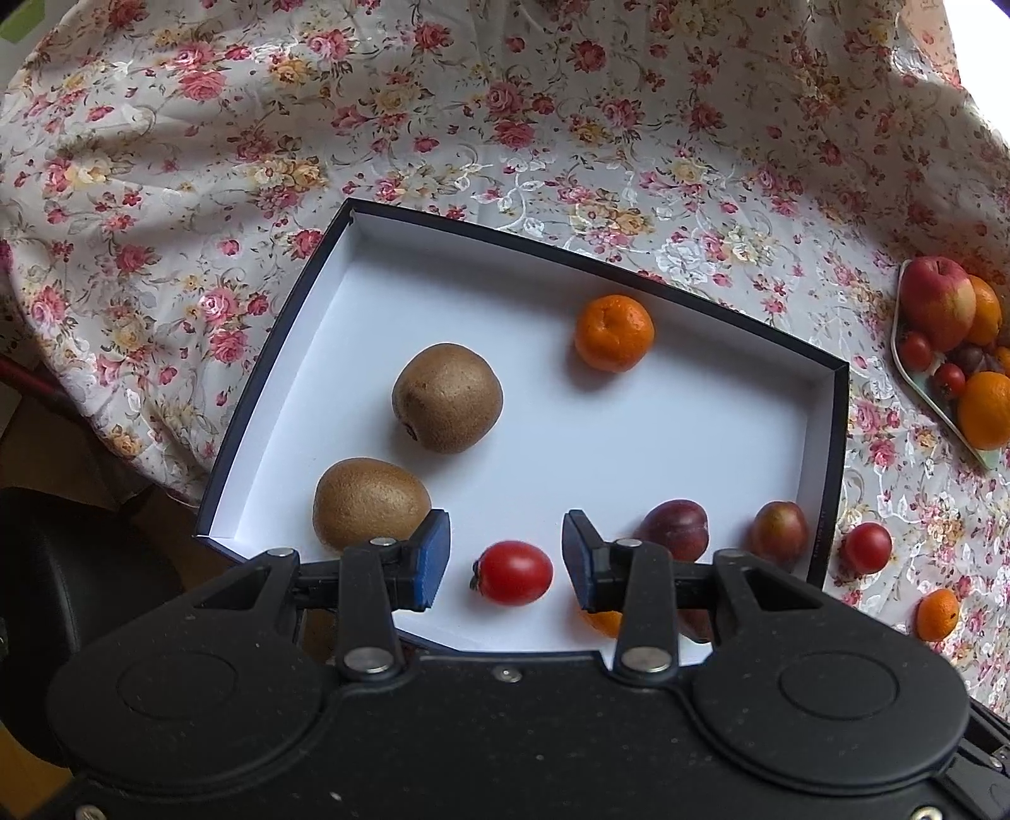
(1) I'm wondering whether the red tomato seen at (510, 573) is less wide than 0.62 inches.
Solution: No.
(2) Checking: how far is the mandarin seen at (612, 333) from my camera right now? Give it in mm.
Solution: 238
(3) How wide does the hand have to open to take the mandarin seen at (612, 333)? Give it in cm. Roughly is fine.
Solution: 4
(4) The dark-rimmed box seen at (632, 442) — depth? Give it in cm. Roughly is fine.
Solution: 25
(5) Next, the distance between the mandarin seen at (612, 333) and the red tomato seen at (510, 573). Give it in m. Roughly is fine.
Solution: 0.13
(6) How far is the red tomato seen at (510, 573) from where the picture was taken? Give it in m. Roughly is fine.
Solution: 0.20
